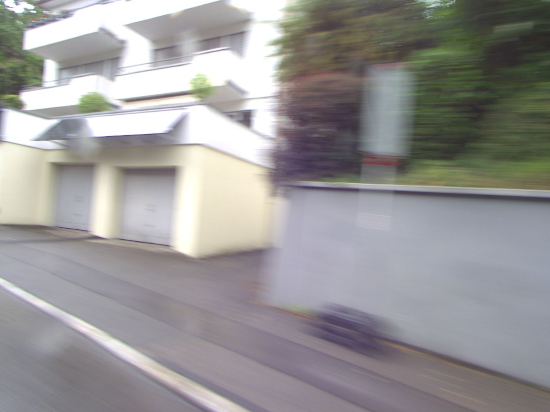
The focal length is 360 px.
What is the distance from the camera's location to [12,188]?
34.9 ft

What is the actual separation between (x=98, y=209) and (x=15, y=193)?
2.92 m

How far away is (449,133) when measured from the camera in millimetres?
4970

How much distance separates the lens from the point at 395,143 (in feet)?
13.3

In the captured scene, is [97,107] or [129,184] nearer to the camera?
[129,184]

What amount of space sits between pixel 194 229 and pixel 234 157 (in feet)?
8.05

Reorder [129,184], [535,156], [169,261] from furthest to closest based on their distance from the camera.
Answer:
1. [129,184]
2. [169,261]
3. [535,156]

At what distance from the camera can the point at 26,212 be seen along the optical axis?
36.2ft

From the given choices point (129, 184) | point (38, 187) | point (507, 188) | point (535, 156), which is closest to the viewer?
point (507, 188)

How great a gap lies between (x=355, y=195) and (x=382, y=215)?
17.1 inches

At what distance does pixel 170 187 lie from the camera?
9.53 metres

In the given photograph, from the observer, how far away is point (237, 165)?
10.3 metres

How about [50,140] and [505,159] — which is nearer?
[505,159]

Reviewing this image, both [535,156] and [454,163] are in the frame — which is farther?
[454,163]

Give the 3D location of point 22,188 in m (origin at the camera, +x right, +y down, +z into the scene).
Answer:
(-7.84, -0.53, 10.90)

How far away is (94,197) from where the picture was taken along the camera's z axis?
10813mm

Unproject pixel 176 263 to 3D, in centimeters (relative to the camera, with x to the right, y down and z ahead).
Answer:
(-217, 122, 783)

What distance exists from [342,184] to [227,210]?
18.3 feet

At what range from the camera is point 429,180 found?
466 cm

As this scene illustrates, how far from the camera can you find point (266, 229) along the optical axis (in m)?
12.1

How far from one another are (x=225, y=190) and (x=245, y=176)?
1134 millimetres

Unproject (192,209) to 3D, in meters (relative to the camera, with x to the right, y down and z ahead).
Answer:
(-2.01, 0.09, 8.72)

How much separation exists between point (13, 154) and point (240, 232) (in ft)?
23.8
